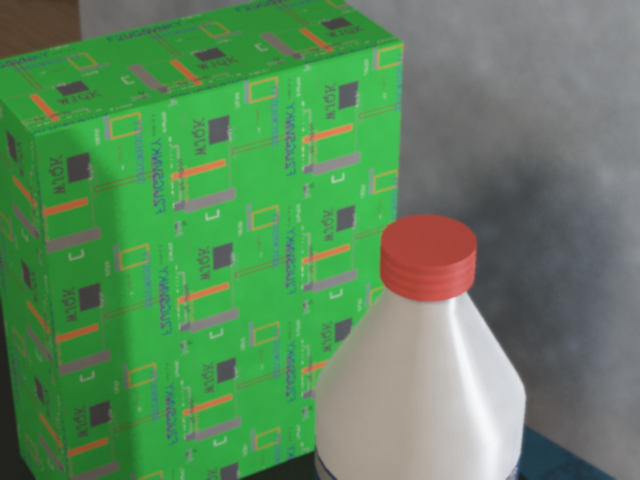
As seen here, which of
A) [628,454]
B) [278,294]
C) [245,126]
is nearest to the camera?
[245,126]

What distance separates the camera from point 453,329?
1.618ft

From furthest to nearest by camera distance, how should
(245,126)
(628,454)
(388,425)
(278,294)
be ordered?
1. (628,454)
2. (278,294)
3. (245,126)
4. (388,425)

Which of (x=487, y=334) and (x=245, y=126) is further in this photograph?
(x=245, y=126)

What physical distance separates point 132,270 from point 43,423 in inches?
3.58

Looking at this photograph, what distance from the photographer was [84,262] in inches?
23.23

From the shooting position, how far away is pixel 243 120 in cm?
59.7

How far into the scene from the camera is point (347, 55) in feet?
2.00

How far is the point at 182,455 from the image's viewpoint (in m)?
0.67

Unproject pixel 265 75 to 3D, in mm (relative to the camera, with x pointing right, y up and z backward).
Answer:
(-21, 62, -593)

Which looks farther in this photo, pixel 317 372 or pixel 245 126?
pixel 317 372

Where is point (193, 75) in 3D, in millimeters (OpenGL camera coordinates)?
(-48, 62, -592)

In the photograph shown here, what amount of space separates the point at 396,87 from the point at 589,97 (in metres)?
0.61

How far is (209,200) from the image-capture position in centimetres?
60.7

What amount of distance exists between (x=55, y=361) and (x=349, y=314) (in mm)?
135

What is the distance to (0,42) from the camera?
359.7cm

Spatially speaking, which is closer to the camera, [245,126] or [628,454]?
[245,126]

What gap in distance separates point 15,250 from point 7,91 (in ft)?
0.23

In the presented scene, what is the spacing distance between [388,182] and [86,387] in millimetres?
149

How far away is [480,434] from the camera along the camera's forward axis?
0.50 m

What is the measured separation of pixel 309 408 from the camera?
0.69m

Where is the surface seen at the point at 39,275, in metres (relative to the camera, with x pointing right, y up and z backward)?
(-0.107, -0.013, -0.596)

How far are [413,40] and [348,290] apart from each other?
2.253 ft
